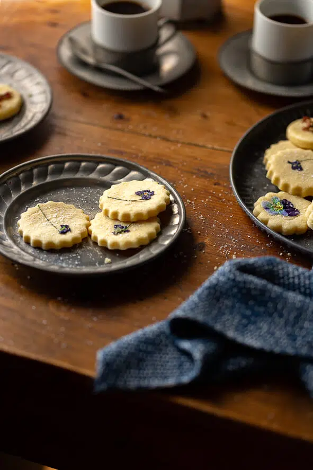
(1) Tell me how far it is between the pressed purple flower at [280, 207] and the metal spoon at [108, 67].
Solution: It's about 25.7 cm.
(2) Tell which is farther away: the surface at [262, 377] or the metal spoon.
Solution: It would be the metal spoon.
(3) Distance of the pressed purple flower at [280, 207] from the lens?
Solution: Close to 70.4 cm.
